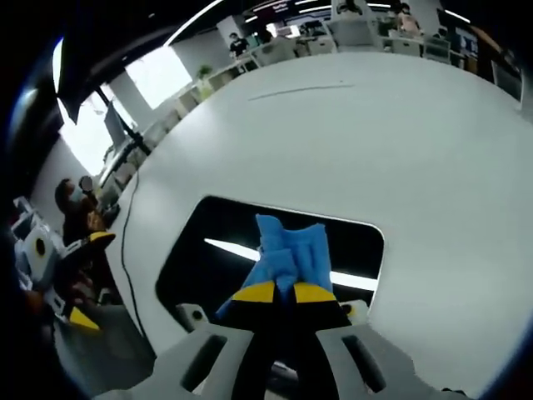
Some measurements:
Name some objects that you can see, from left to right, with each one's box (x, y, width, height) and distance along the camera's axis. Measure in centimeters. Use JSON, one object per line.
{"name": "black glossy tablet", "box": [157, 197, 227, 121], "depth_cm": 17.1}
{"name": "office chair", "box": [174, 88, 28, 31], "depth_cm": 332.2}
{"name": "green potted plant", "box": [197, 64, 16, 37], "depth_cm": 291.7}

